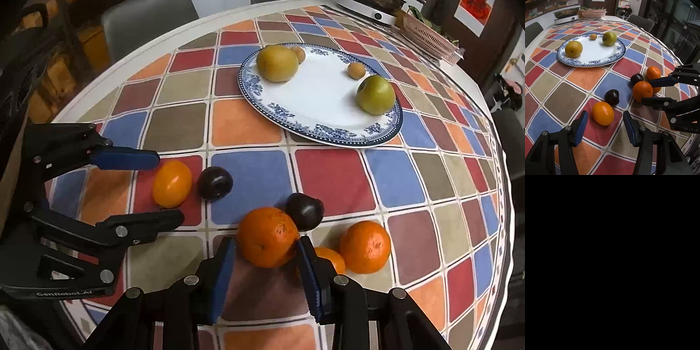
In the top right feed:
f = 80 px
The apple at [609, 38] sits 9.1 in from the camera.
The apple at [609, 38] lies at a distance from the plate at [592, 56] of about 3.4 in.
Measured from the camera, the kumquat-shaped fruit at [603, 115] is 4.4 in away.
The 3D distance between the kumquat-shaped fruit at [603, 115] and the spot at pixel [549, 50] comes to 12.1 in.
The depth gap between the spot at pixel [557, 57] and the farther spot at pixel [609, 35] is 1.8 in.
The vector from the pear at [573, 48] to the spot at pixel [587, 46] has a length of 3.2 in.
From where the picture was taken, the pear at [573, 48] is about 6.9 in away.
